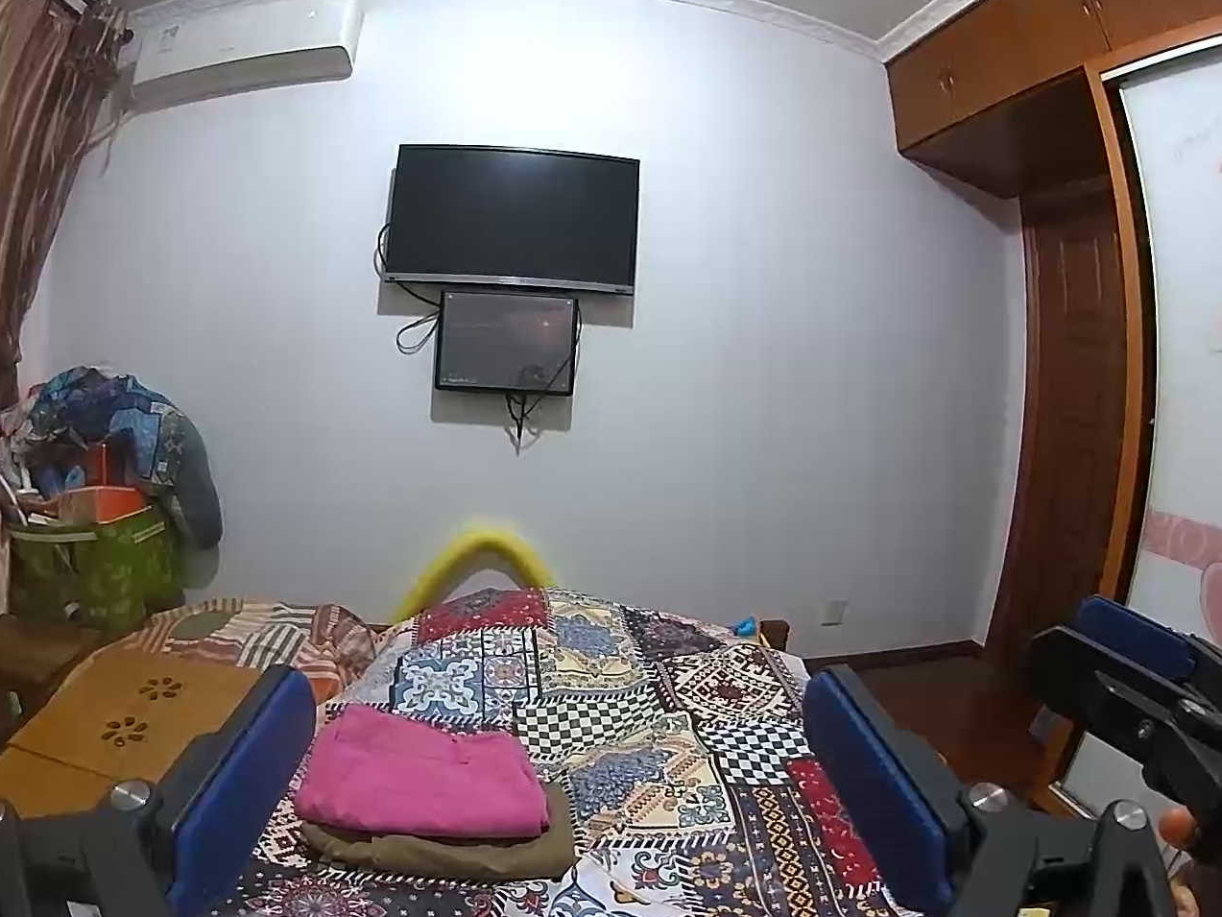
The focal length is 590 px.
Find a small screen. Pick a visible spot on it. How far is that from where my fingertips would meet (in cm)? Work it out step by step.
Where the fingertips would meet: at (558, 657), depth ≈ 13.1 cm
Small screen: at (507, 343), depth ≈ 163.8 cm
Forward = object depth - fingertip depth = 163.8 - 13.1 = 150.7 cm
Right of the fingertips ≈ -14.8 cm
Down from the fingertips ≈ -48.9 cm
Straight-line distance = sqrt(forward^2 + right^2 + down^2) = sqrt(150.7^2 + (-14.8)^2 + (-48.9)^2) = 159.1 cm
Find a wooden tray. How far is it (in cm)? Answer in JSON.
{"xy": [107, 730], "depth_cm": 62.5}
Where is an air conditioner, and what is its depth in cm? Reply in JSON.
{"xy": [242, 48], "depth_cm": 128.0}
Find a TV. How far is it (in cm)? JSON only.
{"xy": [510, 218], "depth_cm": 157.1}
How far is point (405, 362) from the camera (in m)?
1.686
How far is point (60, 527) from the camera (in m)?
1.187
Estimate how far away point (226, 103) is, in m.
1.433
